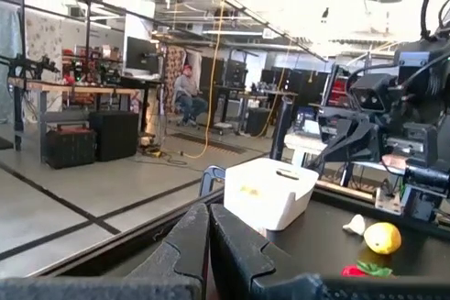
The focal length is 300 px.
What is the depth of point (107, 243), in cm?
40.7
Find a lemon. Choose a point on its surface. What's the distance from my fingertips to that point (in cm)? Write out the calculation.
Where the fingertips would meet: at (210, 219), depth ≈ 11.0 cm
Lemon: at (381, 235), depth ≈ 49.4 cm
Forward = object depth - fingertip depth = 49.4 - 11.0 = 38.4 cm
Right of the fingertips ≈ 32.3 cm
Down from the fingertips ≈ 9.5 cm
Distance = √(forward² + right² + down²) = √(38.4² + 32.3² + 9.5²) = 51.1 cm
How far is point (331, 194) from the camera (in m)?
0.743
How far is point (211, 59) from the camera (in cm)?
535.0
